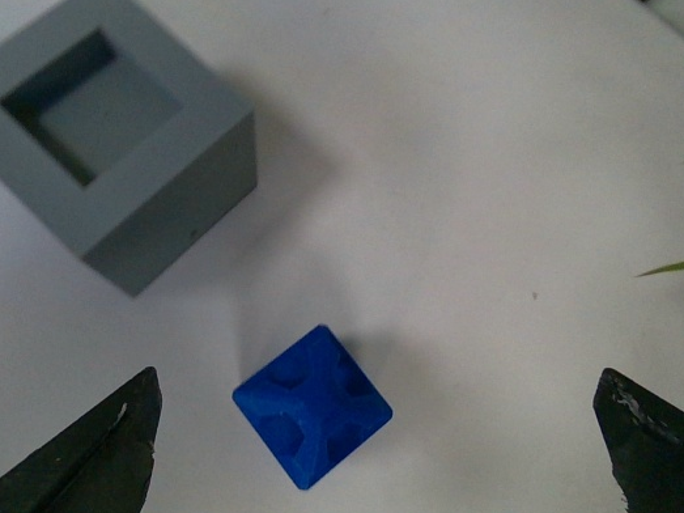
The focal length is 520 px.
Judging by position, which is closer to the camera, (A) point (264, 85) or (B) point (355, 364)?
(B) point (355, 364)

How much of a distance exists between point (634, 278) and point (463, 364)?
0.389 feet

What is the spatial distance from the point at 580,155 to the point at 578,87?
51 millimetres

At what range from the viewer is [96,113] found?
0.219 m

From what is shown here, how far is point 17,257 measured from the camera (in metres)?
0.266

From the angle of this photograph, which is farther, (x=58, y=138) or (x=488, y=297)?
(x=488, y=297)

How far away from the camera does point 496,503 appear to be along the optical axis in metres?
0.258

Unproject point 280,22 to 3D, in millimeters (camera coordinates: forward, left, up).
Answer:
(332, 39, 149)

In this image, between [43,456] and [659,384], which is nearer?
[43,456]

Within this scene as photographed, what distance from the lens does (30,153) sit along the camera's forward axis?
19.8 centimetres

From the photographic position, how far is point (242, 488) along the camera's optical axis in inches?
9.62

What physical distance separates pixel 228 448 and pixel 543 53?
31.3 cm

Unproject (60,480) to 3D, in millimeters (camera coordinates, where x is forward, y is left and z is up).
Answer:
(66, 37, -29)

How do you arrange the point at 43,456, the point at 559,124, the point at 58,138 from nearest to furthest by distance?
the point at 43,456 < the point at 58,138 < the point at 559,124

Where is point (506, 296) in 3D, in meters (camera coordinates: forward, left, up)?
(0.293, -0.092, -0.022)

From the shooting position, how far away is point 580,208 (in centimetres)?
31.6

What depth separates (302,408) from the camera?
179 mm

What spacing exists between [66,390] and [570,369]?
262 mm

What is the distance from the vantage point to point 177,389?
0.835ft

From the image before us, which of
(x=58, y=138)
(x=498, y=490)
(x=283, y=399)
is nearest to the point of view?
(x=283, y=399)

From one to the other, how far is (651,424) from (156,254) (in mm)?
212

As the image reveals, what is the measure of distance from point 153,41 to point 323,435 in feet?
0.578

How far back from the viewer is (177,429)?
24.8 centimetres
